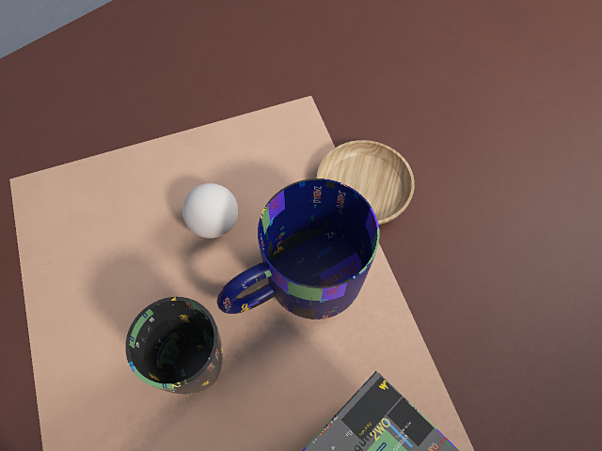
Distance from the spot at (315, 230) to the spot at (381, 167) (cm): 7.8
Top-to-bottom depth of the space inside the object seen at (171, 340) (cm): 7.0
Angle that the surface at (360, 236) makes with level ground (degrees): 88
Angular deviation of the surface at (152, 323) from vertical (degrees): 4
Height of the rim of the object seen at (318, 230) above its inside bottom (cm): 6.6
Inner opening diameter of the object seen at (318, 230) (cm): 7.1
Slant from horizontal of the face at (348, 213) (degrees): 88
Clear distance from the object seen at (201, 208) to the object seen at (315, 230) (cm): 3.1
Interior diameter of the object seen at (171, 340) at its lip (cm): 4.5
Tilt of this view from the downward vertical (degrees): 26
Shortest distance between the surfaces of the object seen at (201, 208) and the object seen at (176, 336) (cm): 6.9
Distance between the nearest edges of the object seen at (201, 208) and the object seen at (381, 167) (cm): 6.2
